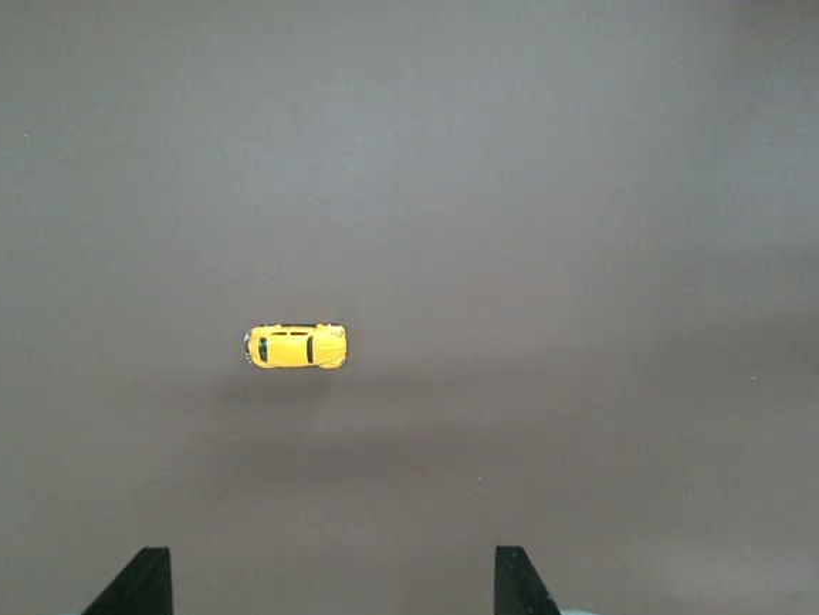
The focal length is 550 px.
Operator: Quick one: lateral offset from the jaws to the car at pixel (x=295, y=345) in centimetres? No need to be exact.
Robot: Left by 7 cm.
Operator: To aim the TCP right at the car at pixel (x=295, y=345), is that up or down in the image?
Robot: Up.
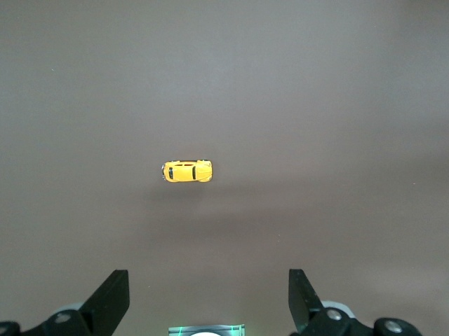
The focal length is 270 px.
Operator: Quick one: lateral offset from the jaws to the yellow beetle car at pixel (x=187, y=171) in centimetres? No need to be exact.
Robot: Left by 7 cm.
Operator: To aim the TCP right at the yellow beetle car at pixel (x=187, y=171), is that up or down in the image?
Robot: Up.
